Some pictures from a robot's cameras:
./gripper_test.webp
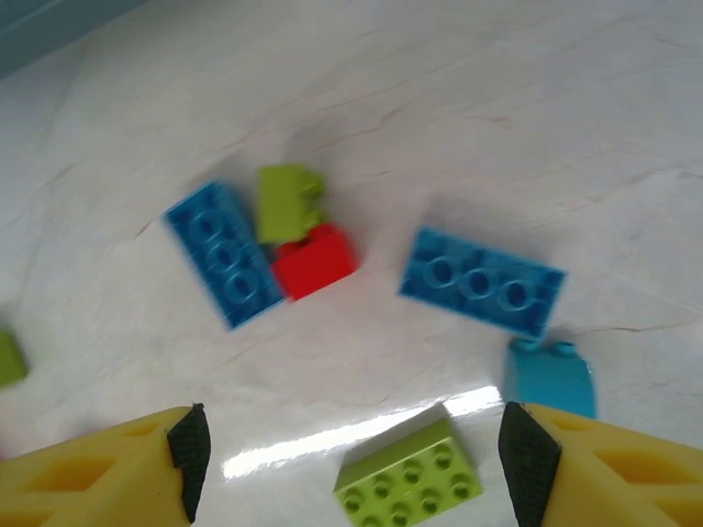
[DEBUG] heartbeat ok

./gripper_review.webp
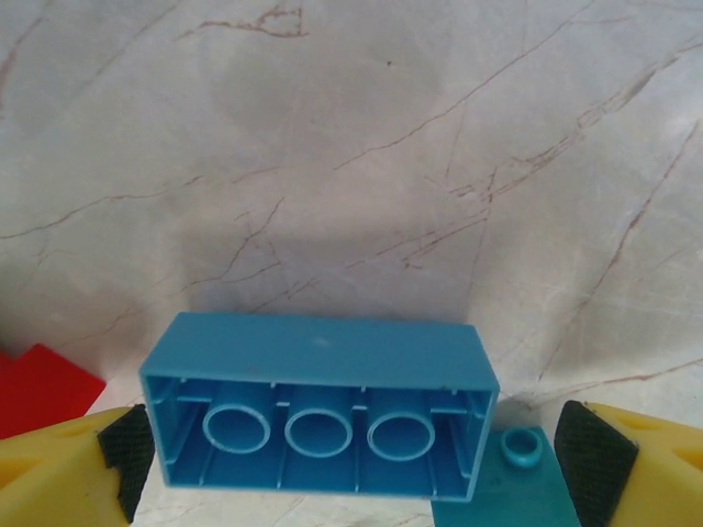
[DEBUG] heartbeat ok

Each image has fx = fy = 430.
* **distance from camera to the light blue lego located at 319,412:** 79 millimeters
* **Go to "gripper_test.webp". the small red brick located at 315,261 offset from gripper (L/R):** 15 millimeters to the left
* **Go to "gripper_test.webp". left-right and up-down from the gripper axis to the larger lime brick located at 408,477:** 28 millimeters to the right / 107 millimeters down
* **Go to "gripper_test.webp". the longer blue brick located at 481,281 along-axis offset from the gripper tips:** 93 millimeters
